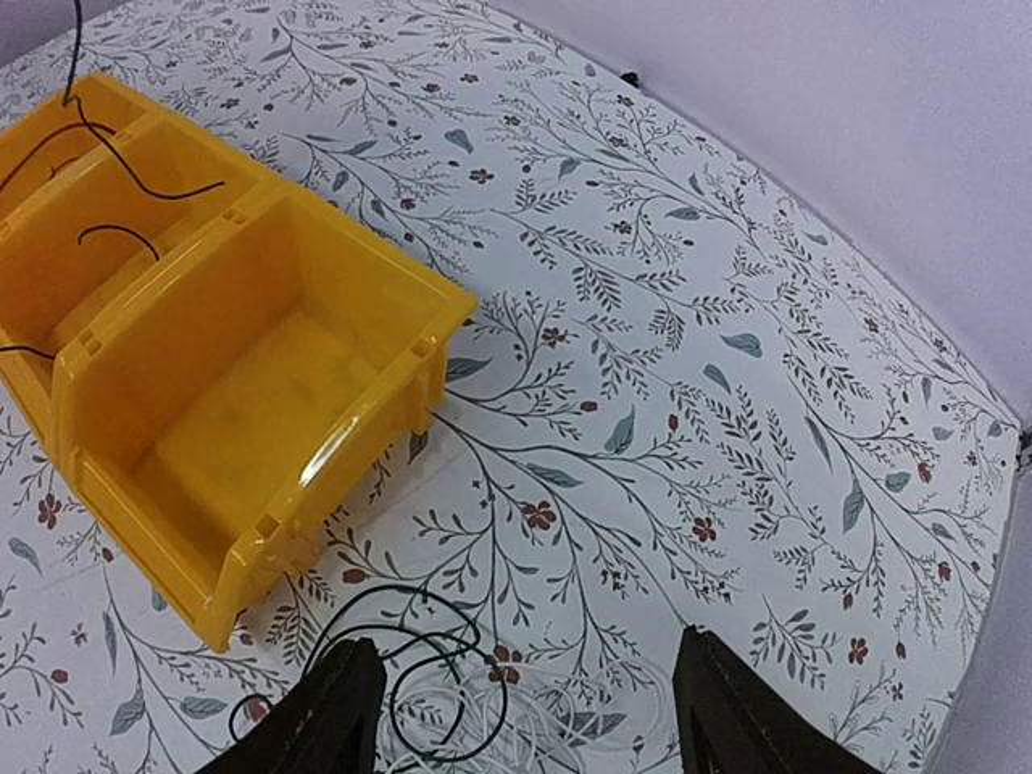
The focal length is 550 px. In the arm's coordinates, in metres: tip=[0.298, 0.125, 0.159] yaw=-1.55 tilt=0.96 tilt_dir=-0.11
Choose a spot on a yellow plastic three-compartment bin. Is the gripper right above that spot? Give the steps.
Yellow plastic three-compartment bin: at (228, 382)
Spot straight below the gripper: (465, 665)
Gap right in the picture: about -0.131 m
Gap up in the picture: about 0.132 m
Picture right, in the arm's axes = (cos(yaw), sin(yaw)) = (cos(-1.55), sin(-1.55)) = (0.021, -1.000)
Picture up, in the arm's axes = (-sin(yaw), cos(yaw)) = (1.000, 0.021)
Move = gap right * picture right + gap up * picture up = -0.131 * (0.021, -1.000) + 0.132 * (1.000, 0.021) = (0.129, 0.134) m
Target = tip + move = (0.298, 0.125) + (0.129, 0.134) = (0.427, 0.259) m
Distance to move = sqrt(0.129^2 + 0.134^2) = 0.186 m
Lined up (within 0.02 m)? 0.186 >= 0.02, so no
